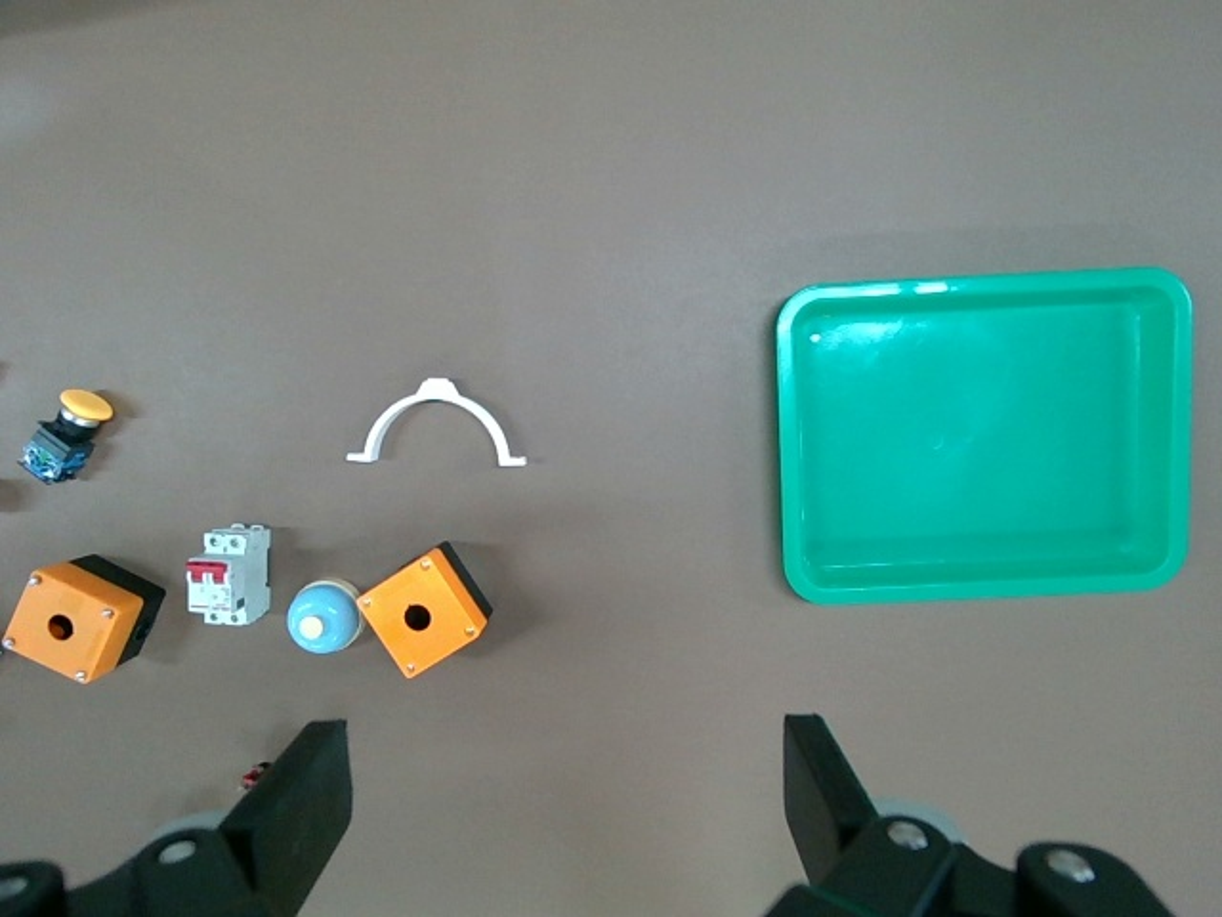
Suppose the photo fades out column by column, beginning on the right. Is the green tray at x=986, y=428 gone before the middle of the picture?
yes
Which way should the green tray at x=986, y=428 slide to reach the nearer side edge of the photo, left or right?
right
